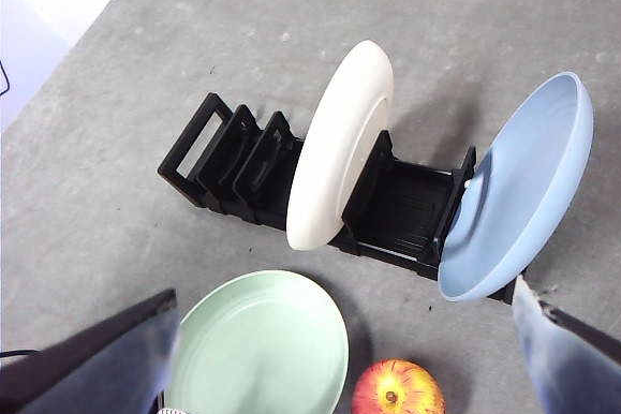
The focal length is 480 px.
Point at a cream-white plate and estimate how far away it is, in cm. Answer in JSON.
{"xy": [338, 147], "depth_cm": 34.8}
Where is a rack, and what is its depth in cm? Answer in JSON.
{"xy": [397, 206], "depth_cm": 51.4}
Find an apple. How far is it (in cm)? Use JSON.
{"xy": [397, 405], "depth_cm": 36.6}
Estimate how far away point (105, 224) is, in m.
0.632
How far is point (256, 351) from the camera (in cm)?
48.5
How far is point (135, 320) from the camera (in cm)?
10.5
